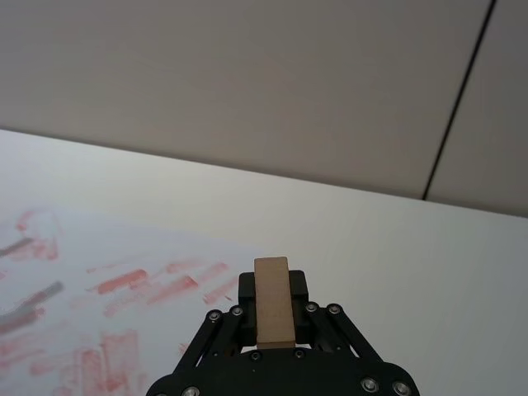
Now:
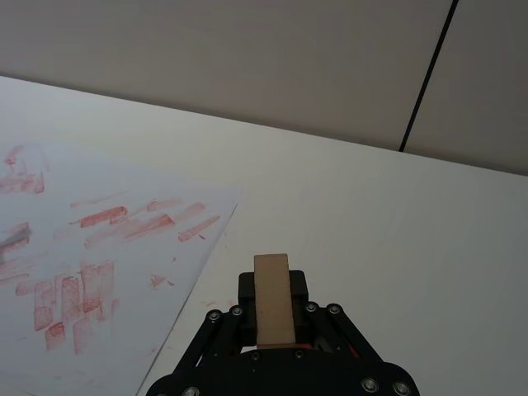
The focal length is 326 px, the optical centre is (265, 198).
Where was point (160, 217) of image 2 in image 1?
[182, 279]
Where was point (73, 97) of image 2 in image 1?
[84, 158]
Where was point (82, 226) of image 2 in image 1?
[100, 292]
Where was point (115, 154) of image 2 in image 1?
[130, 215]
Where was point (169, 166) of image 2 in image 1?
[186, 225]
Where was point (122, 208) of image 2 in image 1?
[141, 271]
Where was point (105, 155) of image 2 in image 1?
[120, 216]
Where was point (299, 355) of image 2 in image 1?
on the gripper
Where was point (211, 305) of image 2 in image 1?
hidden
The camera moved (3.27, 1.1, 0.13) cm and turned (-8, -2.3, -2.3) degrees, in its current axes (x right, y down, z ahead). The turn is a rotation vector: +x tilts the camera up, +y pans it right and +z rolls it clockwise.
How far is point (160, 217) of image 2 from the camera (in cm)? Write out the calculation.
Same point in image 1: (182, 279)
Lens distortion: small
With the camera's turn undone = (182, 279) rotated by (8, 2.3, 2.3) degrees = (195, 228)
Shift in x = 195 − 160 = 35 px
Pixels from centre = 195 − 265 = -70 px
Depth = (focal length × move right − pixels from centre × move ahead) / shift = (326 × 3.27 − (-70) × 0.13) / 35 = (1066.02 − (-9.1)) / 35 = 1075.12 / 35 = 30.7 cm
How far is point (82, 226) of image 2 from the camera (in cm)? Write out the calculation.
Same point in image 1: (100, 292)
Lens distortion: small
With the camera's turn undone = (100, 292) rotated by (8, 2.3, 2.3) degrees = (118, 237)
Shift in x = 118 − 82 = 36 px
Pixels from centre = 118 − 265 = -147 px
Depth = (focal length × move right − pixels from centre × move ahead) / shift = (326 × 3.27 − (-147) × 0.13) / 36 = (1066.02 − (-19.11)) / 36 = 1085.13 / 36 = 30.1 cm
